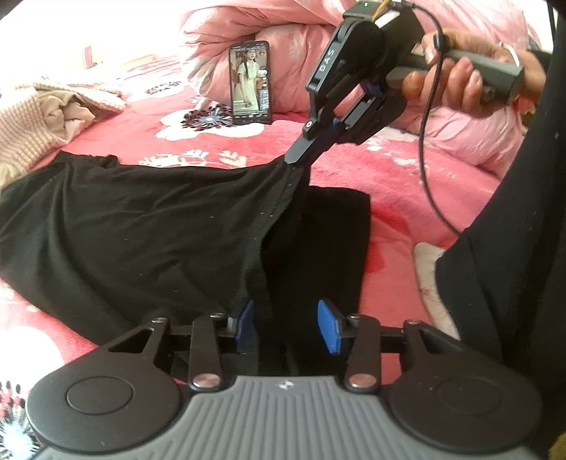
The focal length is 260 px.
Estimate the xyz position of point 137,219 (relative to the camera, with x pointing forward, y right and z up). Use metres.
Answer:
(0.228, -0.144, 0.022)

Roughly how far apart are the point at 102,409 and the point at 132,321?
14.0 cm

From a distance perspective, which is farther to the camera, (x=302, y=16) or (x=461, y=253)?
(x=302, y=16)

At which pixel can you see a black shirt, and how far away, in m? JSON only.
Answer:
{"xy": [134, 226], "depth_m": 0.221}

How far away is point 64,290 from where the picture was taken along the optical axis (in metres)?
0.161

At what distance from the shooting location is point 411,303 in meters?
0.228

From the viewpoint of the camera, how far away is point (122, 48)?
119.5 cm

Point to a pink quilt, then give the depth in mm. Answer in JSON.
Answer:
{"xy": [304, 41], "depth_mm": 377}

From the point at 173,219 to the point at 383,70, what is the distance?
232mm

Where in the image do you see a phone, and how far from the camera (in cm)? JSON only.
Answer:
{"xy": [249, 82], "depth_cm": 40.6}

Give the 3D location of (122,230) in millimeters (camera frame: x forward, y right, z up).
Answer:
(217, -153, 10)

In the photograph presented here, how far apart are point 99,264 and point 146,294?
0.205 feet

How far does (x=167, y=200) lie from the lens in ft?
0.811

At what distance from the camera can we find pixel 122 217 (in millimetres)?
229

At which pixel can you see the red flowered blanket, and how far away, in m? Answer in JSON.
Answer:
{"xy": [406, 184], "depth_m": 0.320}

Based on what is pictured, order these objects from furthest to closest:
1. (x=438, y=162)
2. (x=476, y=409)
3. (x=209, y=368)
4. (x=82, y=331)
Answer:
(x=438, y=162), (x=82, y=331), (x=209, y=368), (x=476, y=409)

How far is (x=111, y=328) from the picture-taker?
15.0cm

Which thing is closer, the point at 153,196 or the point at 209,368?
the point at 209,368

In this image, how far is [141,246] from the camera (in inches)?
8.17

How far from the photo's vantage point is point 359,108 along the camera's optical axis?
0.725 ft

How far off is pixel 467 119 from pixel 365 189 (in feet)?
0.978
